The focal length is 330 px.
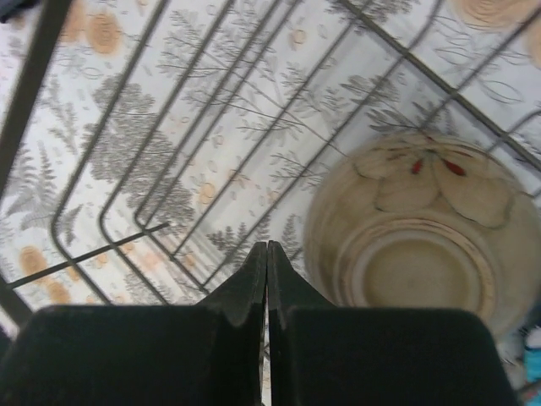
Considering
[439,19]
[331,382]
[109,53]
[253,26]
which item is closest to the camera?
[331,382]

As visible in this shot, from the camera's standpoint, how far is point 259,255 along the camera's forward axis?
123 millimetres

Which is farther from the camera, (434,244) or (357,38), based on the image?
(357,38)

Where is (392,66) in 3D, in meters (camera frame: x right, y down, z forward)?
(0.067, -0.078, 0.183)

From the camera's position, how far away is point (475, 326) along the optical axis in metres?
0.033

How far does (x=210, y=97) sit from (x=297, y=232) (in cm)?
10.9

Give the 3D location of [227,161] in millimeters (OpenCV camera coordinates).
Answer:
(-30, -32, 231)

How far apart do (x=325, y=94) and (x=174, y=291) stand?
0.193 m

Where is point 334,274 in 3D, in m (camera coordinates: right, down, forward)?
(0.026, 0.028, 0.136)

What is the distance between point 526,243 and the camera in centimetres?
11.6

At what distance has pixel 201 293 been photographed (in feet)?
0.868

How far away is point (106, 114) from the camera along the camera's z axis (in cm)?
26.0

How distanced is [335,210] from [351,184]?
12 mm

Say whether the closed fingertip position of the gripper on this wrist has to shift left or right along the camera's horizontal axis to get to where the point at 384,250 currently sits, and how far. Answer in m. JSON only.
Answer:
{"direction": "right", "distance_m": 0.044}

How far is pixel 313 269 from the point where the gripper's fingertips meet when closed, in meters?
0.022

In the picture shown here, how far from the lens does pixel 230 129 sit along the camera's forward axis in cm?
22.5

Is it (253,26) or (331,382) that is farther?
(253,26)

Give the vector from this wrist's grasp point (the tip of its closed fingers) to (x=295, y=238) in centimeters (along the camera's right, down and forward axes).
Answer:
(1.8, 0.3, 7.6)

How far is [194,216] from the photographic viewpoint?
9.87 inches

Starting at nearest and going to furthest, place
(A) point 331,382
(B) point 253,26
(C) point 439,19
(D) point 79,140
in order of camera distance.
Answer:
(A) point 331,382 → (C) point 439,19 → (B) point 253,26 → (D) point 79,140

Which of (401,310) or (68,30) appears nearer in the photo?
(401,310)

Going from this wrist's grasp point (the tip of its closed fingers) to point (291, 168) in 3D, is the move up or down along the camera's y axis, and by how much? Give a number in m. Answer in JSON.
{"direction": "up", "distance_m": 0.044}

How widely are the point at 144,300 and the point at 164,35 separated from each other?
21.2cm

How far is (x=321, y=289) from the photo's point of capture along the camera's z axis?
0.144m

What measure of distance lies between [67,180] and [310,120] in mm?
225

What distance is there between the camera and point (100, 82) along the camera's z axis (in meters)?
0.256

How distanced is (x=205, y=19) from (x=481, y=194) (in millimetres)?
193
